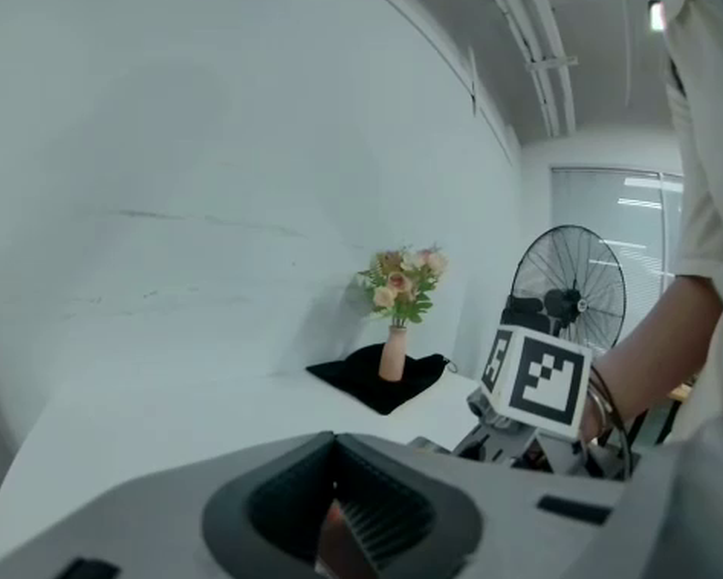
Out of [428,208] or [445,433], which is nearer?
[445,433]

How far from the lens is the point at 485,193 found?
1253 mm

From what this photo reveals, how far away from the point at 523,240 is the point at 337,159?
7.364 feet

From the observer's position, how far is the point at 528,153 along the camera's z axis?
2.01m

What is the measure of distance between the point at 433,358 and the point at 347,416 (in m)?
0.37

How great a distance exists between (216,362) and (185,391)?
0.262 feet

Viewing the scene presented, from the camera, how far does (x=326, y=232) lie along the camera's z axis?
529mm

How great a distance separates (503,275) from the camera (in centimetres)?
170.1

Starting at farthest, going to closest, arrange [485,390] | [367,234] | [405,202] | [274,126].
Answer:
[405,202], [367,234], [274,126], [485,390]

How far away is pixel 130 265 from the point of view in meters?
0.27

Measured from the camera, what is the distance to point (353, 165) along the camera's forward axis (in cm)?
56.5

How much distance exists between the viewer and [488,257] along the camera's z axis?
4.503 ft

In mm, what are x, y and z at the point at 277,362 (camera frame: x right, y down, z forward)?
(-186, 161, 472)

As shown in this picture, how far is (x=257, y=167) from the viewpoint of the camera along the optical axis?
40.1cm

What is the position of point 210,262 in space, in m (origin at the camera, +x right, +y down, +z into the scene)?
(-0.265, -0.055, 0.361)

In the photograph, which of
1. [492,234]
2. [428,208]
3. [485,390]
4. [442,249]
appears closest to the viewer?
[485,390]

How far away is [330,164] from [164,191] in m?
0.36

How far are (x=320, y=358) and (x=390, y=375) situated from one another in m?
0.18

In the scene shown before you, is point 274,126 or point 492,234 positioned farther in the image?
point 492,234

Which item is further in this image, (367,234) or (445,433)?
(367,234)

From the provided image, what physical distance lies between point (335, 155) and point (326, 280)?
306 millimetres

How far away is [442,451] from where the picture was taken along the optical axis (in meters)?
0.28

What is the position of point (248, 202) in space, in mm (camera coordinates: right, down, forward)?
(-209, -169, 397)
